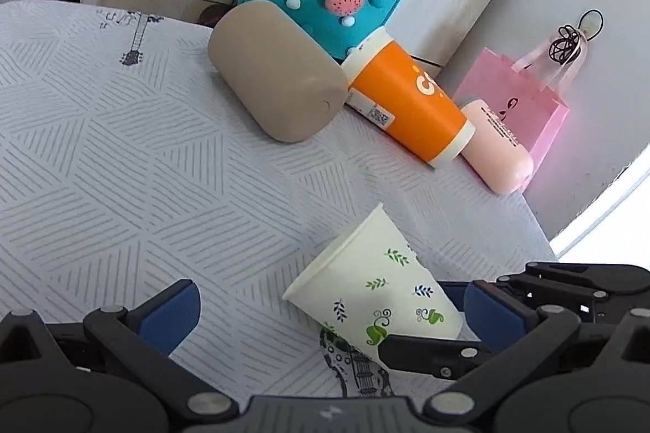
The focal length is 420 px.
Input: Hey, how wide's the orange cup?
Output: I'd put it at 6.7 cm.
Input: How far into the scene is the pink bottle located at (493,151), counting from the camera?
Output: 41.8 cm from the camera.
Input: What's the biggest dimension of the orange cup?
Output: Best guess, 13.5 cm.
